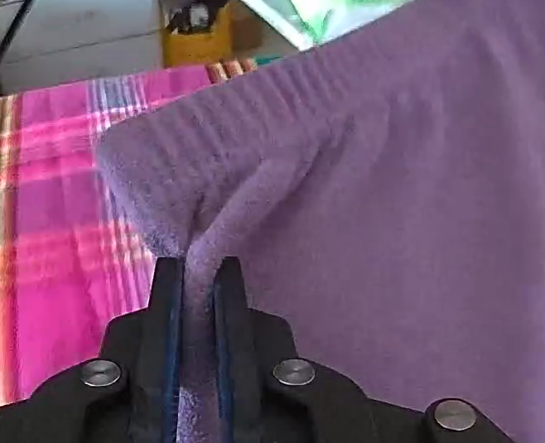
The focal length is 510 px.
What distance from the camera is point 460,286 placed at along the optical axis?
142 millimetres

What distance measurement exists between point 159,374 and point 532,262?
12.0 centimetres

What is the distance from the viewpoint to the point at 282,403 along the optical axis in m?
0.074

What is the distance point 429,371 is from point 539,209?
0.069 m

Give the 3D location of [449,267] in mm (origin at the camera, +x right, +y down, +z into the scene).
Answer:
(52, 14, 144)

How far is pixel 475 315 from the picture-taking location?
13.7 centimetres

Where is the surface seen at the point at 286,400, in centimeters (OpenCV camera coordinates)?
(0.3, 2.7, 7.3)

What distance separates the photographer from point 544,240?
150mm

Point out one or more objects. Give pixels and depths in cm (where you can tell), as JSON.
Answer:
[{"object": "purple fleece garment", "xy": [520, 200], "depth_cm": 15.7}, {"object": "striped cover", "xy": [40, 217]}]

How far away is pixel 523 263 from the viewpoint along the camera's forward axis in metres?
0.146

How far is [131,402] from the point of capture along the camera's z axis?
0.074 metres

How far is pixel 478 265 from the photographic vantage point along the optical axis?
14.5cm

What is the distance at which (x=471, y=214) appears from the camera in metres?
0.153
